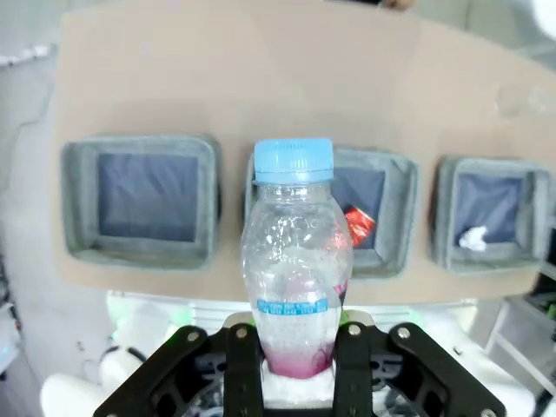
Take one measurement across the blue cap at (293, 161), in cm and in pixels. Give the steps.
Real size ≈ 1.5 cm
Edge pixels: (293, 139), (294, 183)
Size in the image = √((294 − 293)² + (183 − 139)²) = 44 px
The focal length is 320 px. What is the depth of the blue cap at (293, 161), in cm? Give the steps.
Depth = focal length × real size / size in the image = 320 × 1.5 / 44 = 10.9 cm
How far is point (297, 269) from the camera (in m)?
0.099
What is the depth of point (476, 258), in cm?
59.3
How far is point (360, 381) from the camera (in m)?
0.084
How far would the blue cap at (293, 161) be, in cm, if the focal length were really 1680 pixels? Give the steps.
Depth = focal length × real size / size in the image = 1680 × 1.5 / 44 = 57.3 cm
